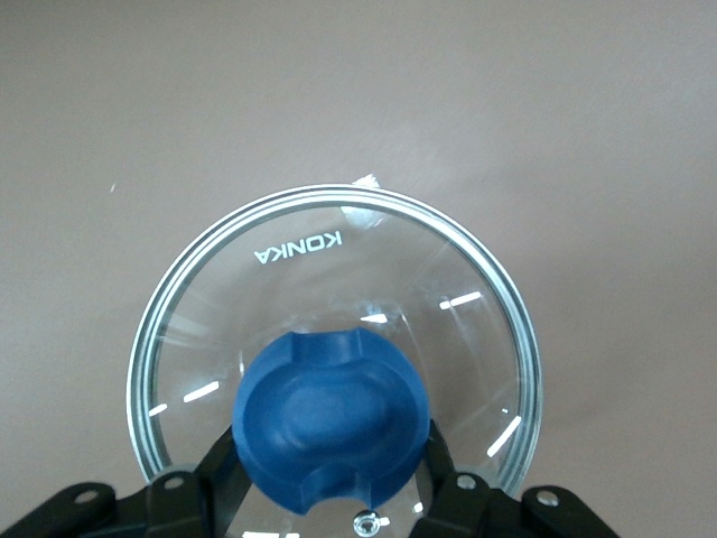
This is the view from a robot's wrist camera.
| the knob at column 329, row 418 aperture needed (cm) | 6 |
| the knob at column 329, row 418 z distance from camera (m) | 0.14 |
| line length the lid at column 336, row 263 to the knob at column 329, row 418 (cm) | 16 |
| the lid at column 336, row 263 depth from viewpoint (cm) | 29 |
